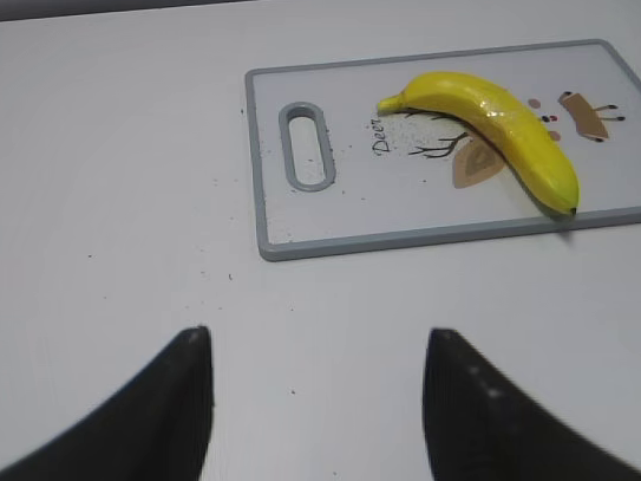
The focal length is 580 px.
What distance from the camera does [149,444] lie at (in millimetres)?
79

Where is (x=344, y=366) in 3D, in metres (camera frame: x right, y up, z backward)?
(0.015, -0.080, -0.373)

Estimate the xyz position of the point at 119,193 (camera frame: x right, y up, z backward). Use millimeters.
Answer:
(-163, 38, -467)

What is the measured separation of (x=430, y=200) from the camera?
45.2cm

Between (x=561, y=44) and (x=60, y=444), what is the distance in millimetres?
611

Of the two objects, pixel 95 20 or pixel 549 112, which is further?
pixel 95 20

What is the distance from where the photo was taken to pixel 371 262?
1.391 feet

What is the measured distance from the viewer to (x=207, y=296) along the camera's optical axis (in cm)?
40.7

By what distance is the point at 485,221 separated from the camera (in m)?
0.438

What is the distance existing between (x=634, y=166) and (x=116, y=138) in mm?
436

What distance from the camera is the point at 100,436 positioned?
7.8 centimetres

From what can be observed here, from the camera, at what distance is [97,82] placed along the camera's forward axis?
55.8 cm

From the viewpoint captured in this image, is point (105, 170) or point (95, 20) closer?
point (105, 170)

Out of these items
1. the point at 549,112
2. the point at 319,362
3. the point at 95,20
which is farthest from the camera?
the point at 95,20

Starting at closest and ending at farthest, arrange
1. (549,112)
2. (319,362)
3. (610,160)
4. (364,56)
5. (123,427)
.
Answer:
1. (123,427)
2. (319,362)
3. (610,160)
4. (549,112)
5. (364,56)

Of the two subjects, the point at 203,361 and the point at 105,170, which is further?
the point at 105,170

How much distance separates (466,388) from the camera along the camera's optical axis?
0.094 meters

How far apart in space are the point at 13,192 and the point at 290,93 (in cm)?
25.2

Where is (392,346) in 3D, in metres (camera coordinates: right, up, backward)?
(0.047, -0.069, -0.381)

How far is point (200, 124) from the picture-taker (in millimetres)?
518

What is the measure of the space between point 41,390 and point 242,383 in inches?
4.93

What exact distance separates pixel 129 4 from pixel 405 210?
1.493 ft

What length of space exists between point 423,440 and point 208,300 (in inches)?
6.58
